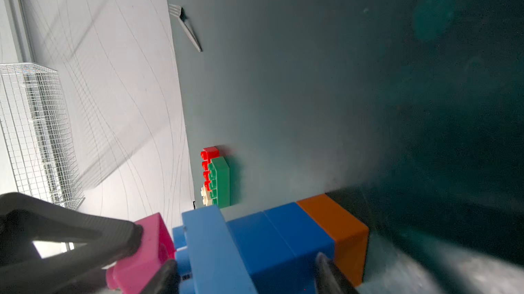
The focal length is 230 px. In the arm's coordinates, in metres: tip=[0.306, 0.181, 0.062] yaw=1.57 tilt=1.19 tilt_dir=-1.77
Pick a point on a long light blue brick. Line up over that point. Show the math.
Long light blue brick: pixel (218, 260)
Spot straight below the gripper: (346, 239)
Error right in the image ≈ 0.005 m, ignoring height (the point only appears left of the landing spot because of the viewpoint)
Error up in the image ≈ 0.014 m, ignoring height (the point only appears below the landing spot because of the viewpoint)
Image right, in the arm's axes = (cos(yaw), sin(yaw)) = (cos(1.57), sin(1.57)) = (0.001, 1.000)
Image up, in the arm's axes = (-sin(yaw), cos(yaw)) = (-1.000, 0.001)
Move = error right * image right + error up * image up = 0.005 * (0.001, 1.000) + 0.014 * (-1.000, 0.001) = (-0.014, 0.005) m
Target = tip + move = (0.306, 0.181) + (-0.014, 0.005) = (0.292, 0.186) m
Distance to move = sqrt((-0.014)^2 + 0.005^2) = 0.015 m
Already lined up (within 0.02 m)? 0.015 < 0.02, so yes
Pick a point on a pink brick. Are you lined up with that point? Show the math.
Pink brick: pixel (149, 249)
Spot straight below the gripper: (346, 239)
Error right in the image ≈ -0.025 m
Error up in the image ≈ 0.003 m
Image right, in the arm's axes = (cos(yaw), sin(yaw)) = (cos(1.57), sin(1.57)) = (0.001, 1.000)
Image up, in the arm's axes = (-sin(yaw), cos(yaw)) = (-1.000, 0.001)
Move = error right * image right + error up * image up = -0.025 * (0.001, 1.000) + 0.003 * (-1.000, 0.001) = (-0.003, -0.025) m
Target = tip + move = (0.306, 0.181) + (-0.003, -0.025) = (0.303, 0.156) m
Distance to move = sqrt((-0.003)^2 + (-0.025)^2) = 0.025 m
Lined up (within 0.02 m)? 0.025 >= 0.02, so no
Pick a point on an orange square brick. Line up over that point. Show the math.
Orange square brick: pixel (342, 229)
Spot straight below the gripper: (346, 239)
Error right in the image ≈ 0.006 m
Error up in the image ≈ 0.012 m
Image right, in the arm's axes = (cos(yaw), sin(yaw)) = (cos(1.57), sin(1.57)) = (0.001, 1.000)
Image up, in the arm's axes = (-sin(yaw), cos(yaw)) = (-1.000, 0.001)
Move = error right * image right + error up * image up = 0.006 * (0.001, 1.000) + 0.012 * (-1.000, 0.001) = (-0.012, 0.006) m
Target = tip + move = (0.306, 0.181) + (-0.012, 0.006) = (0.294, 0.187) m
Distance to move = sqrt((-0.012)^2 + 0.006^2) = 0.013 m
Already lined up (within 0.02 m)? 0.013 < 0.02, so yes
